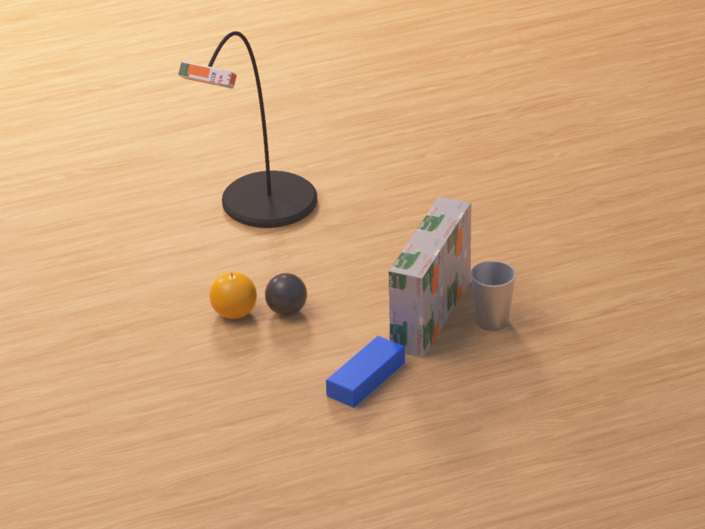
Work out how far the block at x=365, y=371 is from the camera's viewpoint.
Answer:
3.73 metres.
What depth does the camera see the cup at x=493, y=294 at?
Answer:
3.82 metres.
Please tell me the depth of the box at x=430, y=275 as seen from the camera.
Answer:
3.76 metres.
In the actual world, the box at x=430, y=275 is how far from the ball at x=286, y=294?
Answer:
0.26 metres.
I need to know: is the spot at x=475, y=386 over 5 metres from the camera?
Answer:
Nope.
Report the depth value at the spot at x=493, y=254.
Answer:
4.05 metres.
Say the depth of the spot at x=449, y=202.
Answer:
3.90 metres.
